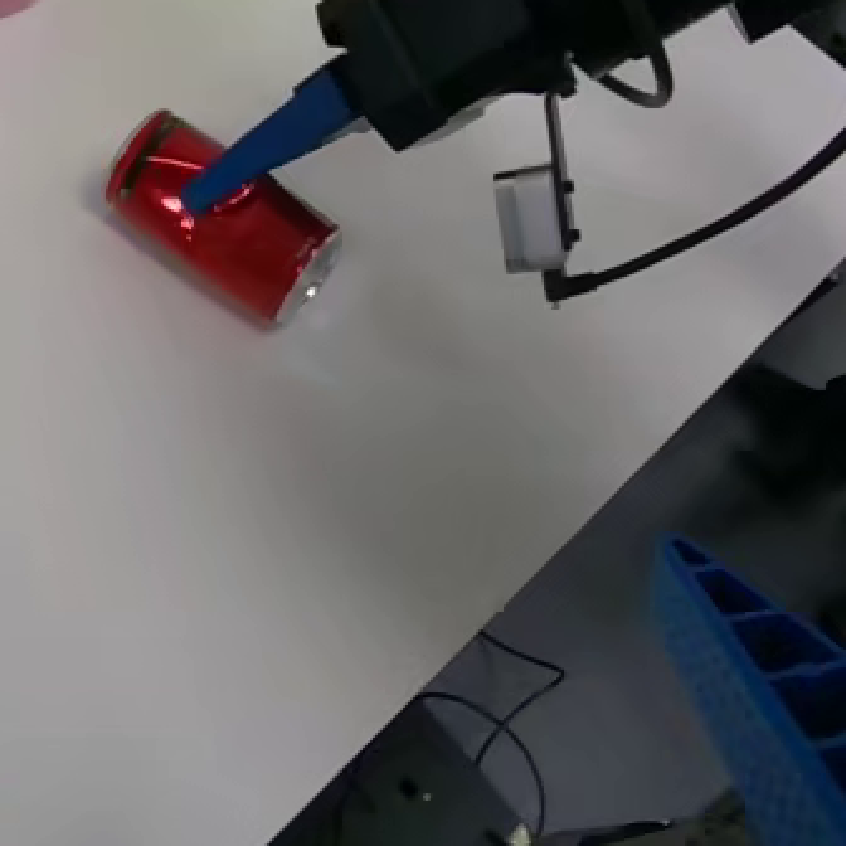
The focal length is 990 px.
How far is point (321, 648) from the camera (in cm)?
37.0
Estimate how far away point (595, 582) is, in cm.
142.6
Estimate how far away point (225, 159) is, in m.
0.426
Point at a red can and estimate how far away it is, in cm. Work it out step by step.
Position in the image: (263, 248)
Opposite edges: (124, 149), (317, 285)
Span in pixels = √((317 - 124)² + (285 - 149)²) = 236 px
Actual span ≈ 10.7 cm
Distance = focal length · actual span / span in pixels = 990 · 10.7 / 236 = 44.9 cm
